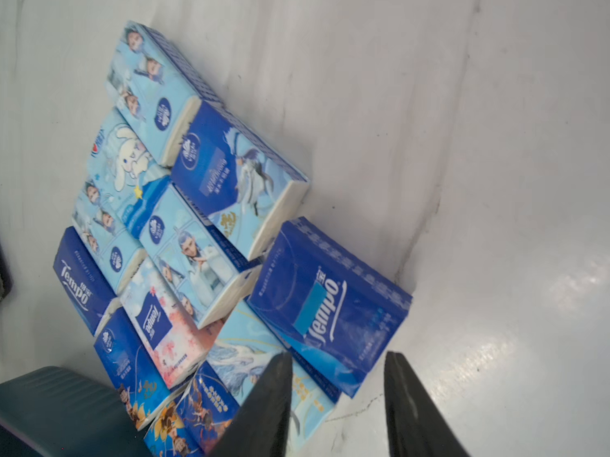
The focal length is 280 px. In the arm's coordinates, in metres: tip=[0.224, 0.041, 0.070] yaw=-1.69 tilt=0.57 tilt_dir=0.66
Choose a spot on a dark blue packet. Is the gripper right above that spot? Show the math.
Dark blue packet: pixel (329, 302)
Spot straight below the gripper: (367, 327)
Error right in the image: about -0.019 m
Error up in the image: about 0.008 m
Image right, in the arm's axes = (cos(yaw), sin(yaw)) = (cos(-1.69), sin(-1.69)) = (-0.119, -0.993)
Image up, in the arm's axes = (-sin(yaw), cos(yaw)) = (0.993, -0.119)
Move = error right * image right + error up * image up = -0.019 * (-0.119, -0.993) + 0.008 * (0.993, -0.119) = (0.010, 0.018) m
New position = tip + move = (0.224, 0.041) + (0.010, 0.018) = (0.234, 0.059) m
Length of the move = sqrt(0.010^2 + 0.018^2) = 0.021 m
Lined up (within 0.02 m)? 0.021 >= 0.02, so no
